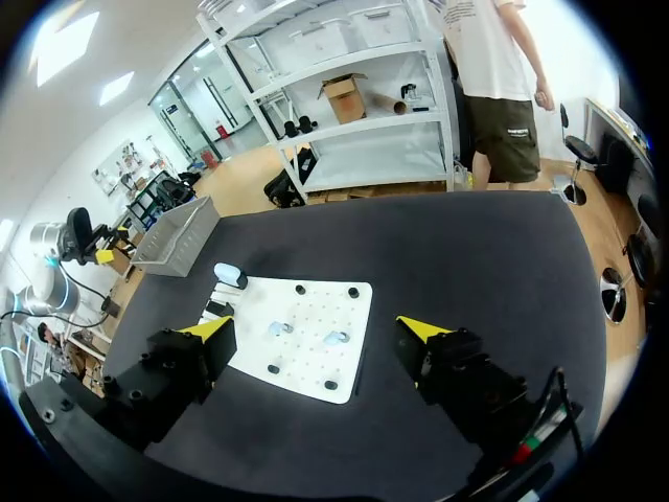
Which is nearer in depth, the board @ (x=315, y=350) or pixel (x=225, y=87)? the board @ (x=315, y=350)
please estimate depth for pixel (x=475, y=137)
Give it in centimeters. 78.0 cm
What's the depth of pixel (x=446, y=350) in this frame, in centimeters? 6.3 cm
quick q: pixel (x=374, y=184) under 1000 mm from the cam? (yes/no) no
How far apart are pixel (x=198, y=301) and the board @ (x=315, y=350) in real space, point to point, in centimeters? 29.0 cm
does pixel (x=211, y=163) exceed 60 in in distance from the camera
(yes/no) yes
